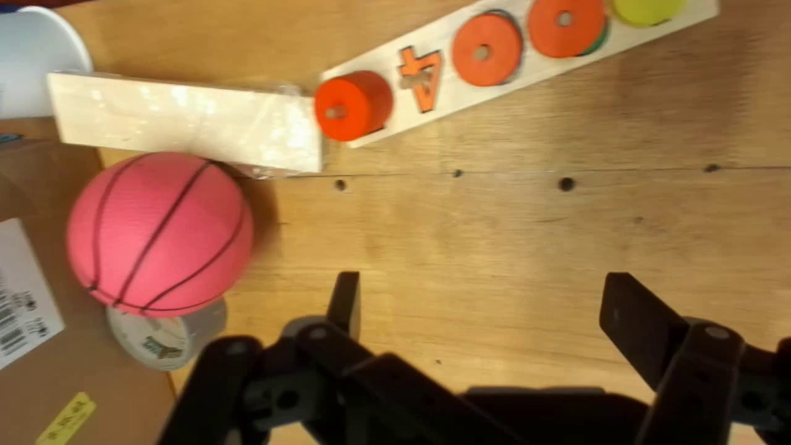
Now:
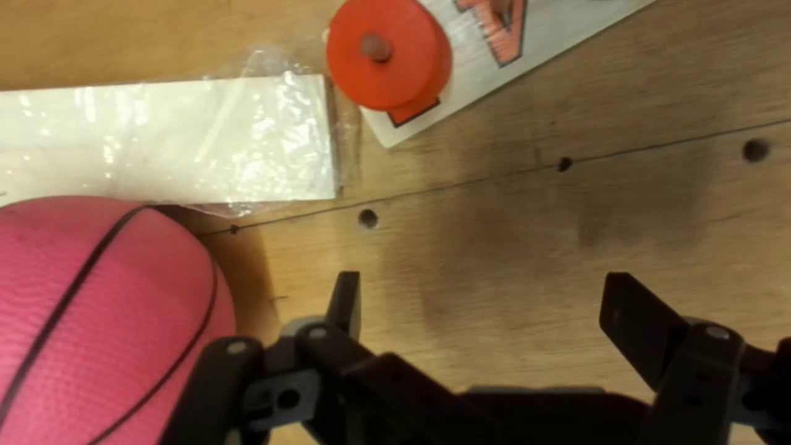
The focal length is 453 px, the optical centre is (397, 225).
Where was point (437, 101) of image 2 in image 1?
[384, 126]
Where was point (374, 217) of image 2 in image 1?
[344, 185]
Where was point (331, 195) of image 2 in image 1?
[318, 170]
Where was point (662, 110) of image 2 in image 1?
[516, 152]
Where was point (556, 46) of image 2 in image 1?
[453, 107]
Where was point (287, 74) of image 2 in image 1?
[296, 101]
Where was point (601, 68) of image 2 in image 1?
[483, 121]
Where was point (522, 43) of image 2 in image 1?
[435, 102]
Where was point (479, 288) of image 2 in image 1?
[403, 238]
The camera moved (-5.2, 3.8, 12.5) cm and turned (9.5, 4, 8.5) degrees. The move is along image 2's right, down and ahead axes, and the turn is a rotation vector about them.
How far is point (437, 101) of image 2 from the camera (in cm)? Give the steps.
Same point in image 1: (384, 126)
Lens distortion: small
Corrected for the turn = (384, 126) rotated by (-9.5, -4, -8.5) degrees = (344, 207)
Parallax in y = 207 - 101 = 106 px
Pixels from centre = 207 - 225 = -18 px
Depth = (focal length * move down - pixels from centre * move ahead) / parallax = (453 * 3.8 - (-18) * 12.5) / 106 = (1721.4 - (-225)) / 106 = 1946.4 / 106 = 18.4 cm
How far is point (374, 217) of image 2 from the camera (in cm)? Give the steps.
Same point in image 1: (344, 185)
Lens distortion: small
Corrected for the turn = (344, 185) rotated by (-9.5, -4, -8.5) degrees = (312, 271)
Parallax in x = 312 - 374 = -62 px
Pixels from centre = 312 - 397 = -85 px
Depth = (focal length * move right - pixels from centre * move ahead) / parallax = (453 * (-5.2) - (-85) * 12.5) / (-62) = (-2355.6 - (-1062.5)) / (-62) = -1293.1 / (-62) = 20.9 cm
